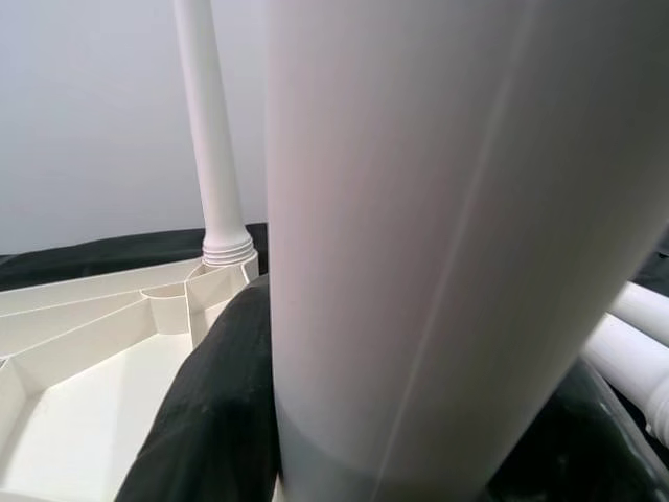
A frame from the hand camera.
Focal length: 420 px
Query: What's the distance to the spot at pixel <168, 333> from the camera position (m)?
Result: About 0.39 m
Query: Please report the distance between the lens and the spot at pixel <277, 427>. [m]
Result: About 0.06 m
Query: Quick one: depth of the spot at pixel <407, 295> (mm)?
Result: About 53 mm
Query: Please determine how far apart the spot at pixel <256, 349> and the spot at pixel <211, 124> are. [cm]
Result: About 37 cm
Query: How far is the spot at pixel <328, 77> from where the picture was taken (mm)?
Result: About 46 mm
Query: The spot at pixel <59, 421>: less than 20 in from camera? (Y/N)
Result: Y
